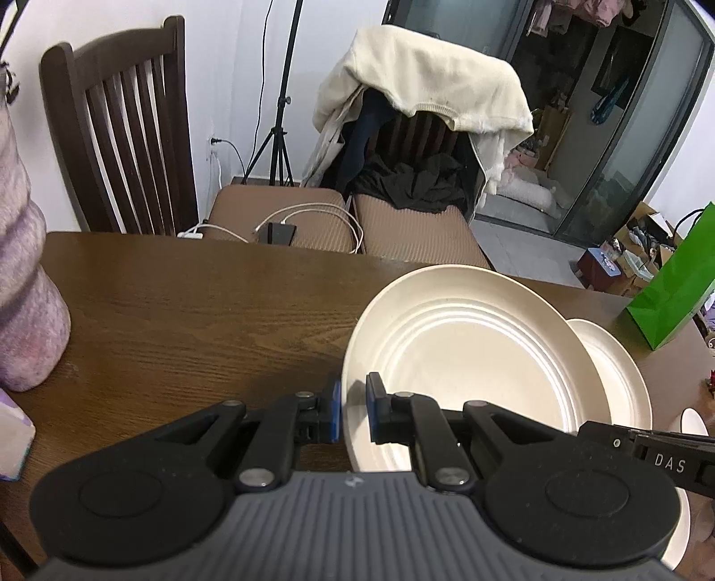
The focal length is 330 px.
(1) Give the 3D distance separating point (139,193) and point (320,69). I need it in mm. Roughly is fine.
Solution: Around 983 mm.
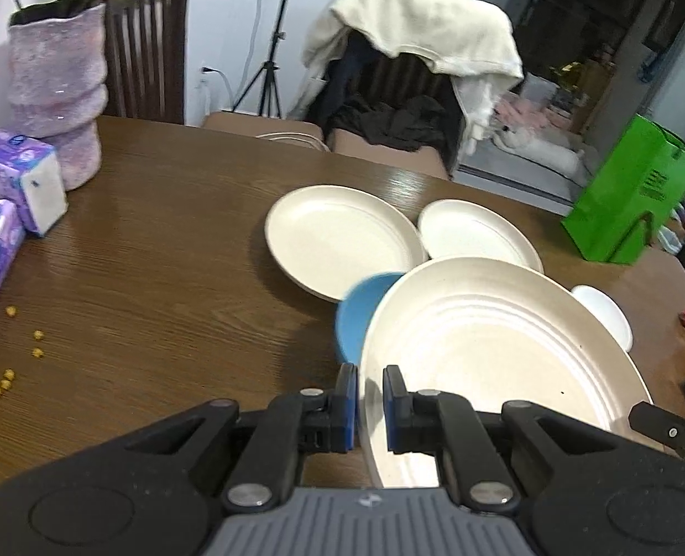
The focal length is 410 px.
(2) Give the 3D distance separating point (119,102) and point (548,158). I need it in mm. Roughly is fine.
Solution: Around 2771 mm.
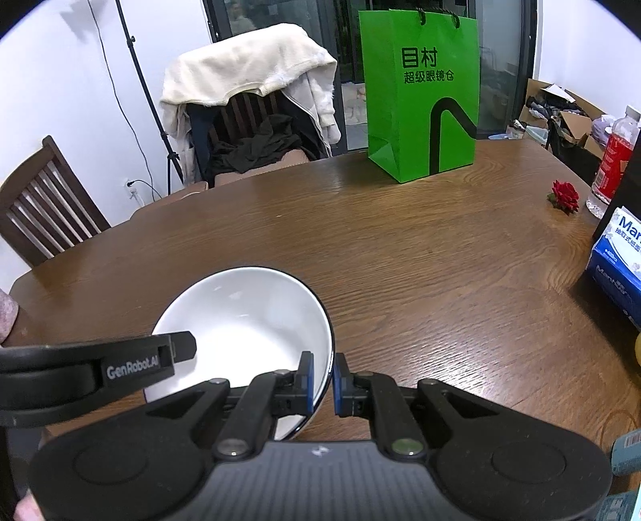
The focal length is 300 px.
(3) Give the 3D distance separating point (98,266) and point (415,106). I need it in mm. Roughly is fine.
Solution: Around 577 mm.
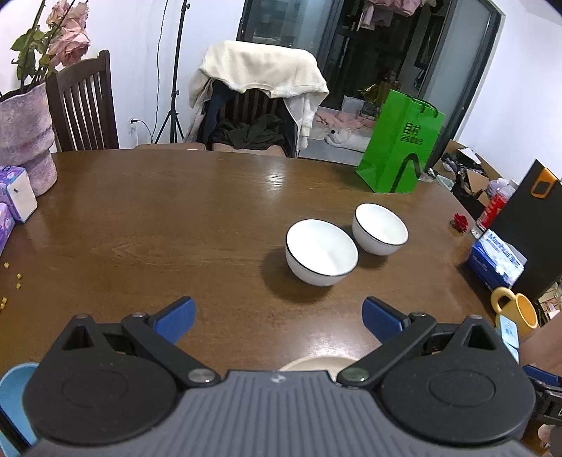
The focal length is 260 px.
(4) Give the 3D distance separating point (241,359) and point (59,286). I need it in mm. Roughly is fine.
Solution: Around 301 mm.
